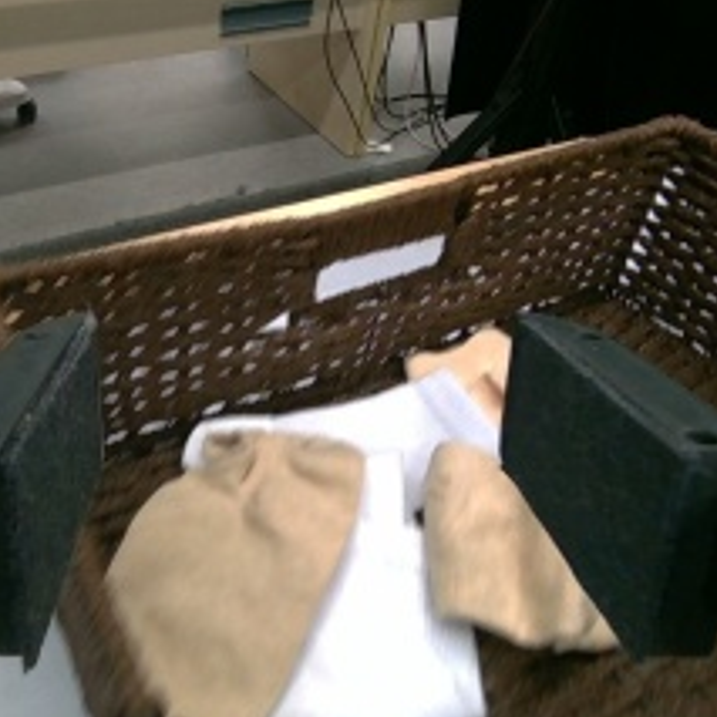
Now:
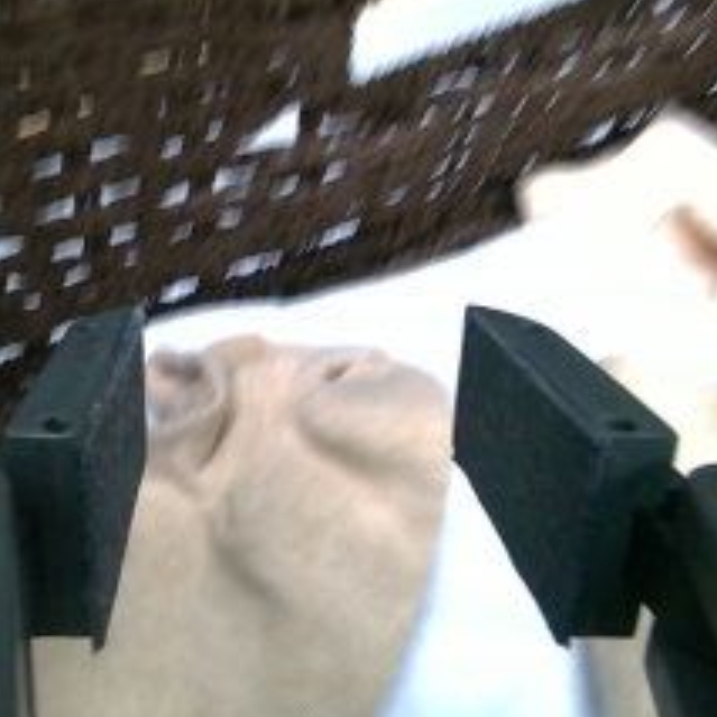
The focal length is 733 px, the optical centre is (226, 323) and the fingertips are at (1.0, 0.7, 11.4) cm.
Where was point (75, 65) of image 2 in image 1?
[193, 287]
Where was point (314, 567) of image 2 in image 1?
[298, 524]
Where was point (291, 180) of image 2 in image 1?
[282, 348]
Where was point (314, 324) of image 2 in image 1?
[293, 424]
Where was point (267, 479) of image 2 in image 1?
[274, 486]
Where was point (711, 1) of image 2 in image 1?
[499, 271]
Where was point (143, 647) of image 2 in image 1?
[210, 567]
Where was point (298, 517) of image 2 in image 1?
[289, 503]
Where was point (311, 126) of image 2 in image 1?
[294, 321]
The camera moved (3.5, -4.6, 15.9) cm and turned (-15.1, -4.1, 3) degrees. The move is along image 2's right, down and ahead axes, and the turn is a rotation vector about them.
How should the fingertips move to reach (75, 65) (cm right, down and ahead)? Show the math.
Same point in image 1: (193, 287)
Lens distortion: small
Corrected for the turn = (193, 287) rotated by (15.1, 4.1, -3) degrees = (238, 87)
Shift in x = 238 − 75 = 163 px
Pixels from centre = 238 − 226 = 12 px
Depth = (focal length × move right − pixels from centre × move ahead) / shift = (733 × 3.5 − 12 × 15.9) / 163 = (2565.5 − 190.8) / 163 = 2374.7 / 163 = 14.6 cm
Right of the camera = (x − centre x) × depth / focal length = (75 − 226) × 14.6 / 733 = -3.0 cm
Down from the camera = (y − centre y) × depth / focal length = (65 − 323) × 14.6 / 733 = -5.1 cm
From the fingertips = (right, down, depth) − fingertips = (-3.0, -5.1, 14.6) − (1.0, 0.7, 11.4) = (-4.0, -5.8, 3.2) cm
Is that point where the fingertips would close? no
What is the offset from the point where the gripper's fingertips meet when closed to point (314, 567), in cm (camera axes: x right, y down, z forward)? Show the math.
Same point in image 1: (298, 524)
Lens distortion: small
Corrected for the turn = (298, 524) rotated by (15.1, 4.1, -3) degrees = (353, 322)
Shift in y = 322 − 567 = -245 px
Pixels from centre = 322 − 323 = -1 px
Depth = (focal length × move down − pixels from centre × move ahead) / shift = (733 × (-4.6) − (-1) × 15.9) / (-245) = (-3371.8 − (-15.9)) / (-245) = -3355.9 / (-245) = 13.7 cm
Right of the camera = (x − centre x) × depth / focal length = (314 − 226) × 13.7 / 733 = 1.6 cm
Down from the camera = (y − centre y) × depth / focal length = (567 − 323) × 13.7 / 733 = 4.6 cm
From the fingertips = (right, down, depth) − fingertips = (1.6, 4.6, 13.7) − (1.0, 0.7, 11.4) = (0.6, 3.9, 2.3) cm
Is that point where the fingertips would close? no
